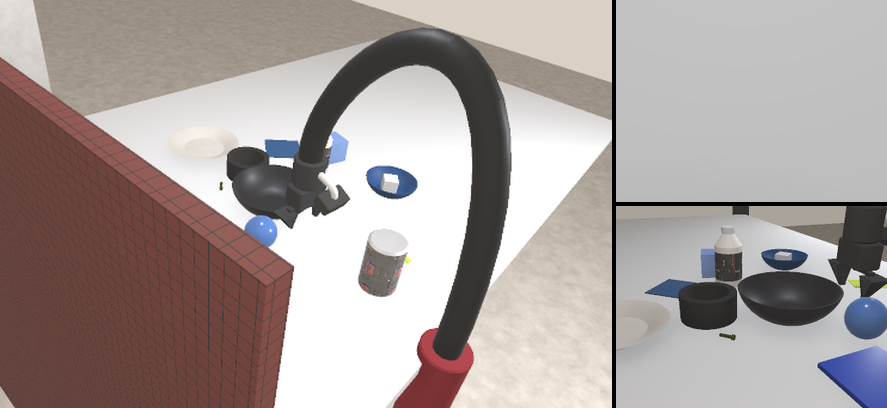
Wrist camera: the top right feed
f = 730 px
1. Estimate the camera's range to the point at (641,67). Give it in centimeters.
Around 13.5 centimeters.
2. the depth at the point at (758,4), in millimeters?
Looks like 129 millimeters.
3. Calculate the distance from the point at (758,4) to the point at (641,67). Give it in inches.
Roughly 1.0 inches.
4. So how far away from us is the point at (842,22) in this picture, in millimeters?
Maybe 129 millimeters.
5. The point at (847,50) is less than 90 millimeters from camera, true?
nope
